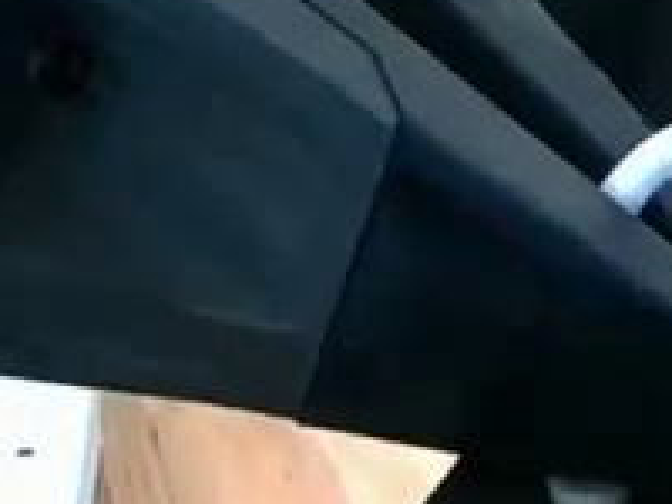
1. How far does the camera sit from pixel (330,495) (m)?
Pixel (330,495) sits about 0.404 metres away.
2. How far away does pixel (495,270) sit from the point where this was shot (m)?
Estimated at 0.081 metres.
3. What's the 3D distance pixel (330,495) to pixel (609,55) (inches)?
They're about 92.3 inches apart.
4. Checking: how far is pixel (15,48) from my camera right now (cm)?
About 8.5 centimetres.
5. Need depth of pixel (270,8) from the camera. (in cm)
8.0 centimetres, roughly.
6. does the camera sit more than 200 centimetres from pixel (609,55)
yep
